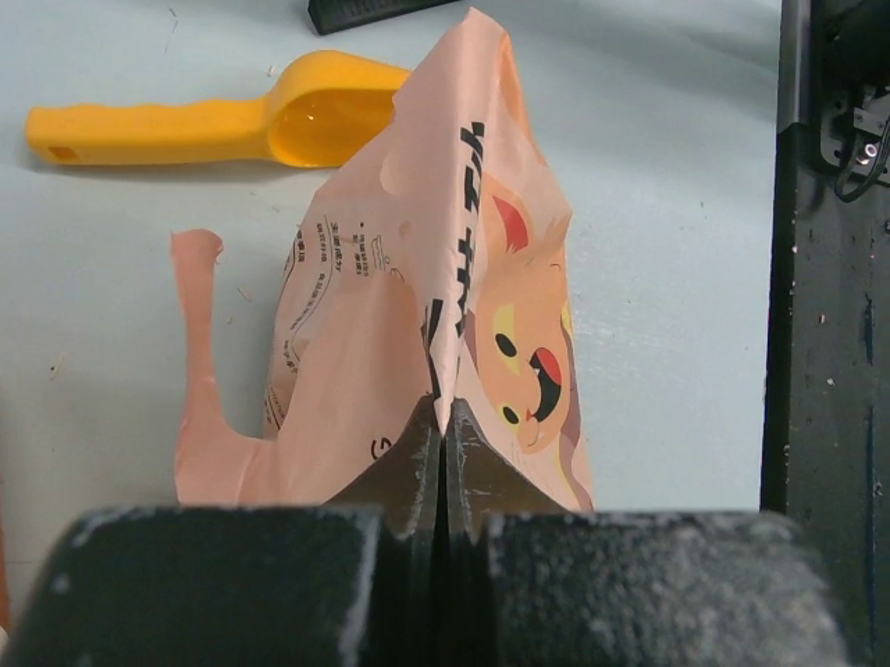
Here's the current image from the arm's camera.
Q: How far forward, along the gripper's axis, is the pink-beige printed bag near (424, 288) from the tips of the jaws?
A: 1.3 centimeters
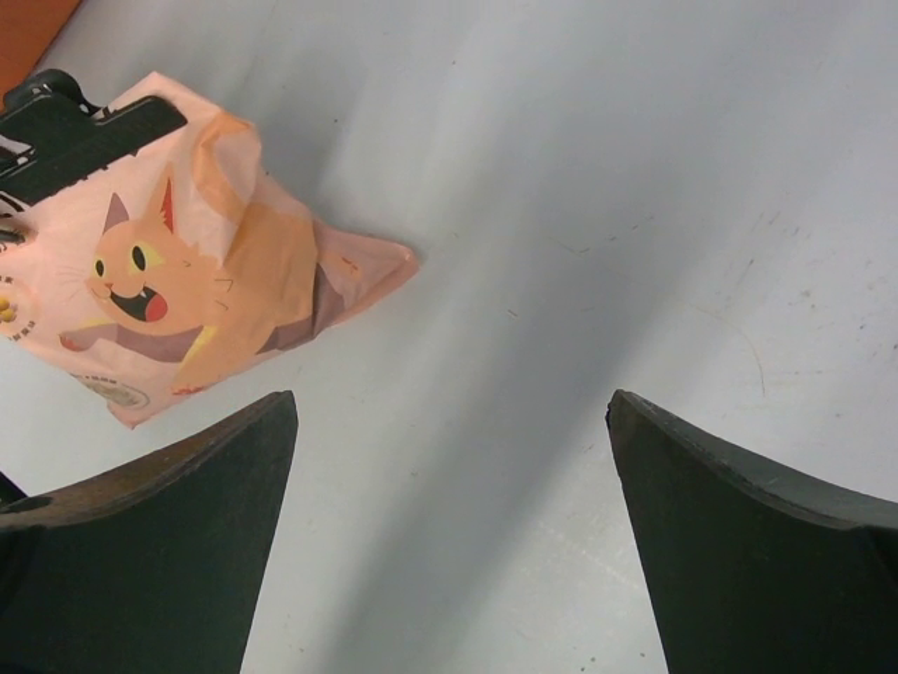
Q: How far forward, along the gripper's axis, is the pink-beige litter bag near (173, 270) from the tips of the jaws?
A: 13.2 centimeters
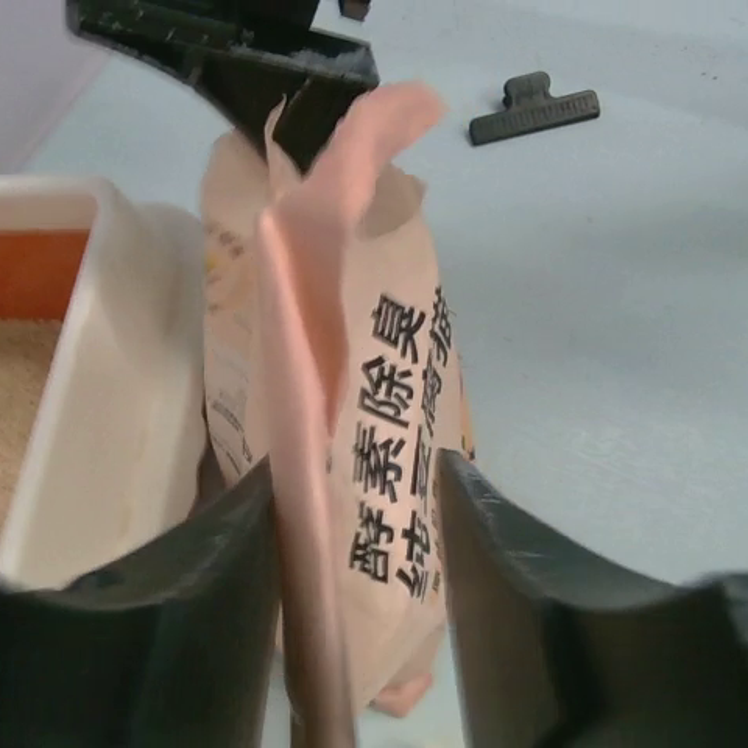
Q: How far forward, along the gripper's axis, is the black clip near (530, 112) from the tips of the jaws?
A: 38.6 centimeters
